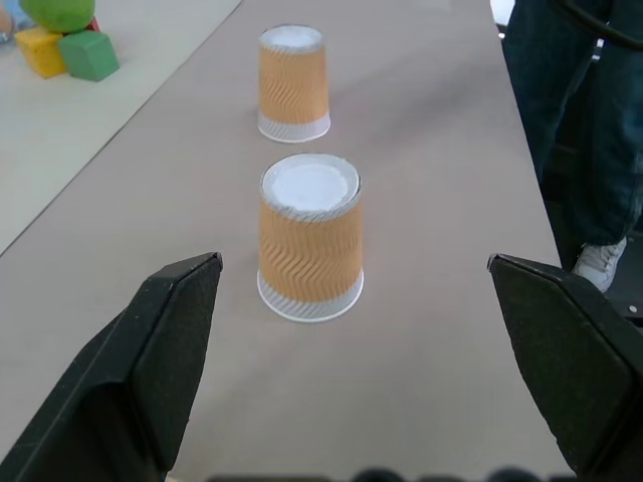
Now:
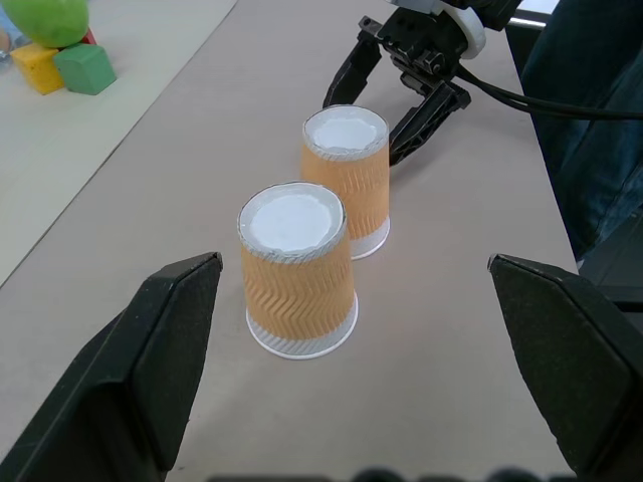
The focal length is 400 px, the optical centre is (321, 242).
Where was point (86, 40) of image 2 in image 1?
[91, 27]
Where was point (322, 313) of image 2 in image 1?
[329, 276]
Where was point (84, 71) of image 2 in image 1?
[89, 57]
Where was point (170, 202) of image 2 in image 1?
[175, 180]
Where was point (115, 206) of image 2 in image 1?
[120, 183]
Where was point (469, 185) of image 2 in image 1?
[463, 172]
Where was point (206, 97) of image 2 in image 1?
[209, 87]
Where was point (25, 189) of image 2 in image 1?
[29, 165]
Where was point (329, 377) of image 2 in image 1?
[333, 340]
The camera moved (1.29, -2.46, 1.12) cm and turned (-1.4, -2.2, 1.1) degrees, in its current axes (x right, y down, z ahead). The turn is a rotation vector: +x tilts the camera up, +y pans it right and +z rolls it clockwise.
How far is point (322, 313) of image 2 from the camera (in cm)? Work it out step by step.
In image 1: (329, 276)
Lens distortion: small
Without the rotation = (329, 276) rotated by (1.4, 2.2, -1.1) degrees = (345, 266)
Disparity in y = 266 - 313 = -47 px
Pixels from centre = 266 - 242 = 24 px
Depth = (focal length · move down - pixels from centre · move ahead) / disparity = (400 · (-2.46) - 24 · 1.12) / (-47) = (-984 - 26.88) / (-47) = -1010.88 / (-47) = 21.5 cm
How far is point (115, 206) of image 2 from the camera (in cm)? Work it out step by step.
In image 1: (120, 183)
Lens distortion: small
Without the rotation = (120, 183) rotated by (1.4, 2.2, -1.1) degrees = (137, 178)
Disparity in y = 178 - 206 = -28 px
Pixels from centre = 178 - 242 = -64 px
Depth = (focal length · move down - pixels from centre · move ahead) / disparity = (400 · (-2.46) - (-64) · 1.12) / (-28) = (-984 - (-71.68)) / (-28) = -912.32 / (-28) = 32.6 cm
